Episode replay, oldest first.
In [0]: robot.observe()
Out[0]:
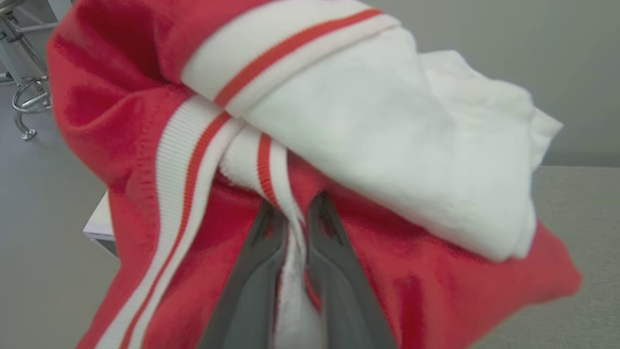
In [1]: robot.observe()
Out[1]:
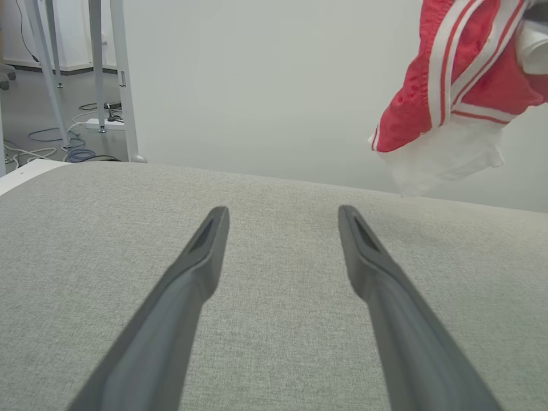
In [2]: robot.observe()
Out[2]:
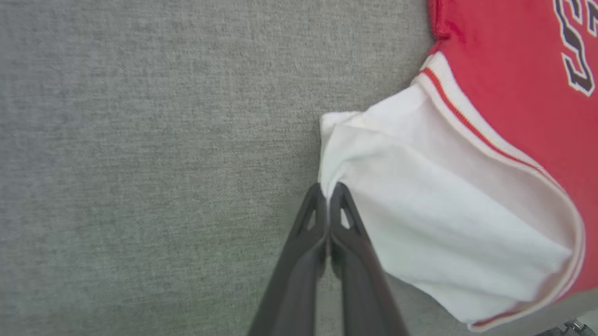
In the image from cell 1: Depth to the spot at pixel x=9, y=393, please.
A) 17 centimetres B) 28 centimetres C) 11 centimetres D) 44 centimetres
A) 17 centimetres
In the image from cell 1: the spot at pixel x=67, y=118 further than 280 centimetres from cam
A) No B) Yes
A) No
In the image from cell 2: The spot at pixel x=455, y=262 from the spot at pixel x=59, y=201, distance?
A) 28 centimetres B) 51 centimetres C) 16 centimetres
C) 16 centimetres
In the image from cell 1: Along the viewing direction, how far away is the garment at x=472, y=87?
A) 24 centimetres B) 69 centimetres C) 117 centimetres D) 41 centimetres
A) 24 centimetres
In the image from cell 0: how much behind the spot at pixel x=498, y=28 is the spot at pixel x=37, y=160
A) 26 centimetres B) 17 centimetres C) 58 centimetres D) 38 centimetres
C) 58 centimetres
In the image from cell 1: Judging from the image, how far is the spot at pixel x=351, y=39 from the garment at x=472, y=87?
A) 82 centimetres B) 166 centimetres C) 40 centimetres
C) 40 centimetres
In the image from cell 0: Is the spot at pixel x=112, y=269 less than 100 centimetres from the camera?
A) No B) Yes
B) Yes
